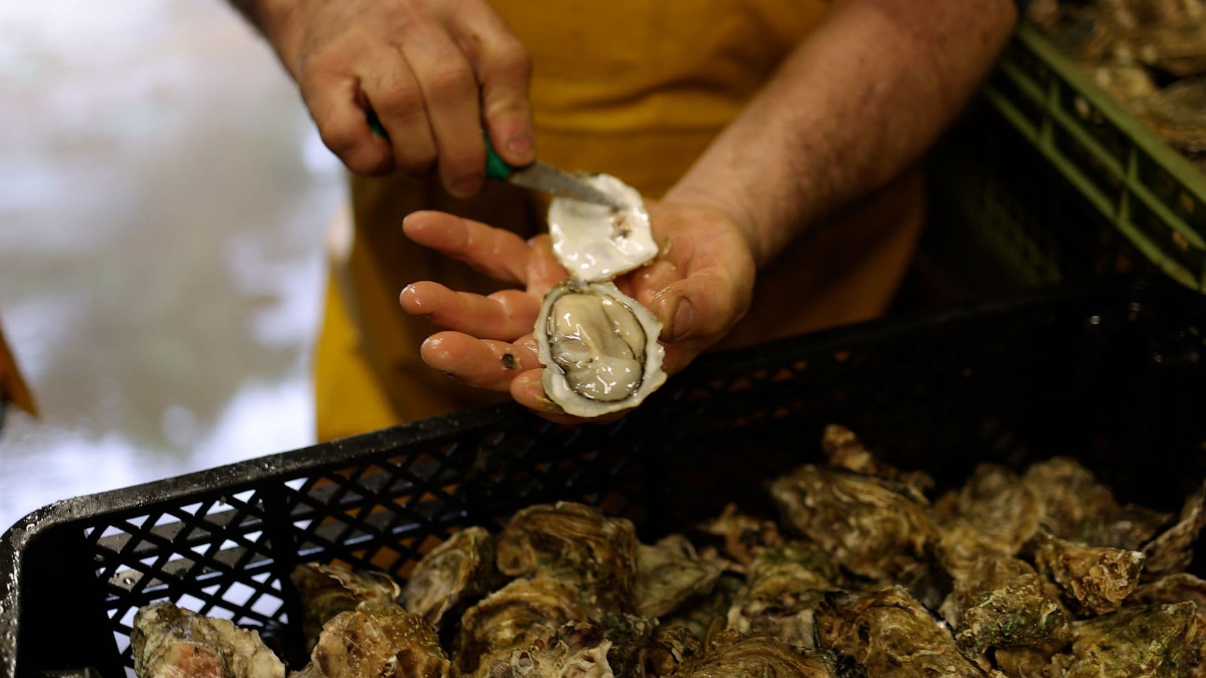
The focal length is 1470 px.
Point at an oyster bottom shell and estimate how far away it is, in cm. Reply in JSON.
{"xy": [597, 349], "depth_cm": 72.4}
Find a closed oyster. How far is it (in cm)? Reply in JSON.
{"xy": [890, 636], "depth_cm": 69.2}
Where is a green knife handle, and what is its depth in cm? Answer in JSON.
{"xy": [491, 156], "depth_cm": 81.0}
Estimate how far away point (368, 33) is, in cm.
79.0
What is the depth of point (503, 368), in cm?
71.1
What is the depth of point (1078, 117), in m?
0.901
